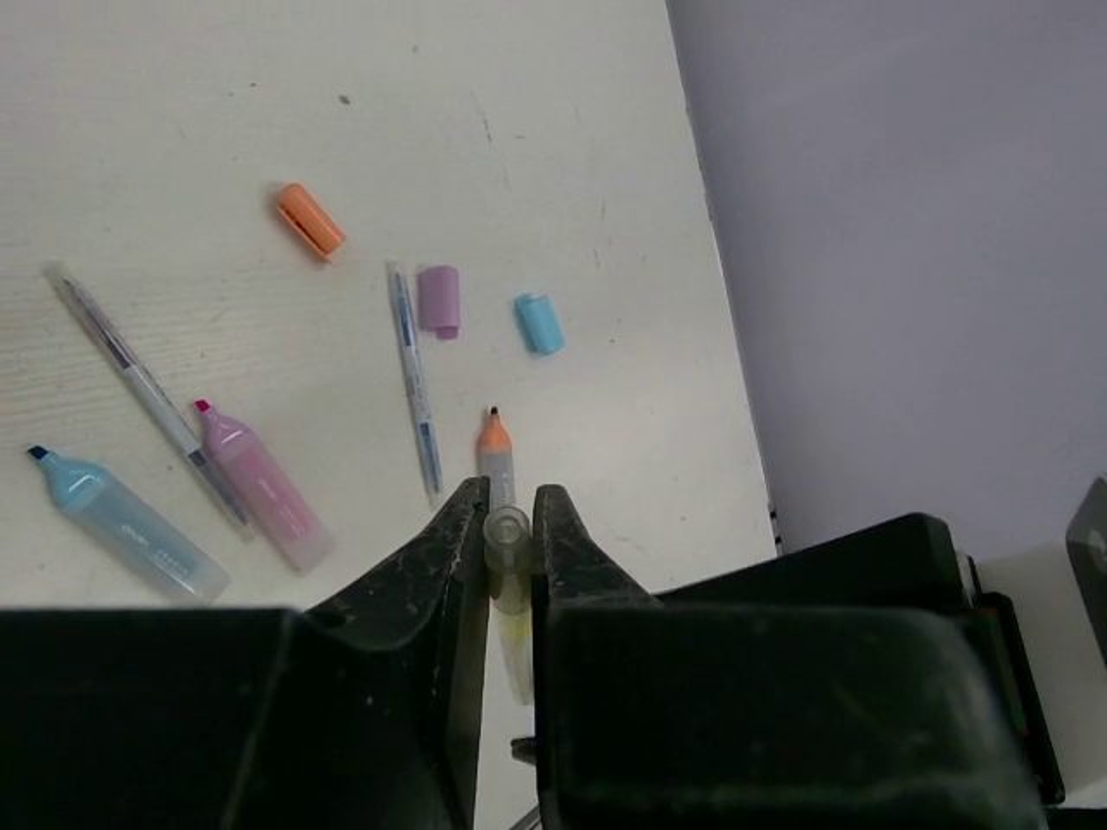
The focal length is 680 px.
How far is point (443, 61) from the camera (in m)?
0.461
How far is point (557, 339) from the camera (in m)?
0.495
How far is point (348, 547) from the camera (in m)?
0.388
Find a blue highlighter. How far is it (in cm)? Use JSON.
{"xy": [90, 497], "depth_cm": 29.3}
